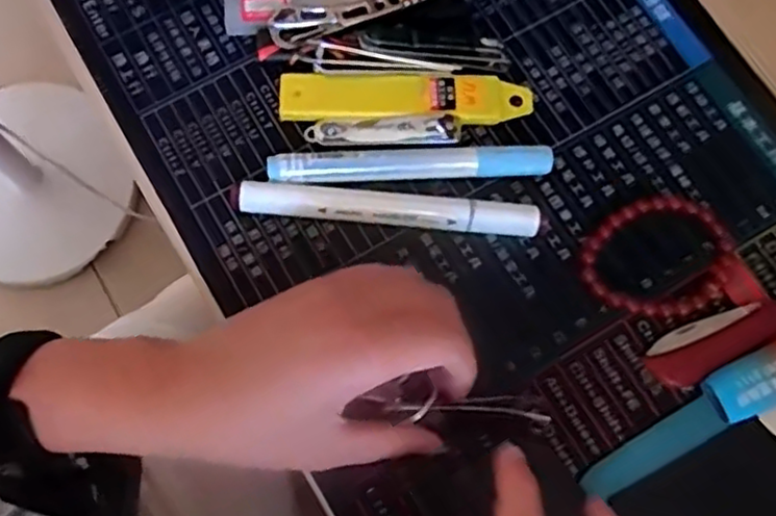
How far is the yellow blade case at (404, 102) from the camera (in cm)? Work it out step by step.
Opposite edges: (278, 97), (533, 100)
Real span across the line of sight ≈ 12.9 cm
Span in the image = √((533 - 278)² + (100 - 97)²) = 255 px
Focal length ≈ 720 px
Depth = focal length · real span / span in the image = 720 · 12.9 / 255 = 36.4 cm
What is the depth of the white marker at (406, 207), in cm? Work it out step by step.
Opposite edges: (233, 195), (541, 222)
Real span across the line of sight ≈ 15.0 cm
Span in the image = √((541 - 233)² + (222 - 195)²) = 309 px
Depth = focal length · real span / span in the image = 720 · 15.0 / 309 = 35.0 cm
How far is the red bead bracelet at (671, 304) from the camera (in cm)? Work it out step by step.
Opposite edges: (579, 256), (737, 256)
Real span across the line of sight ≈ 7.5 cm
Span in the image = 737 - 579 = 158 px
Depth = focal length · real span / span in the image = 720 · 7.5 / 158 = 34.2 cm
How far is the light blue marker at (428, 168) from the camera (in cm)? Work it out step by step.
Opposite edges: (267, 169), (554, 161)
Real span across the line of sight ≈ 14.0 cm
Span in the image = √((554 - 267)² + (169 - 161)²) = 287 px
Depth = focal length · real span / span in the image = 720 · 14.0 / 287 = 35.1 cm
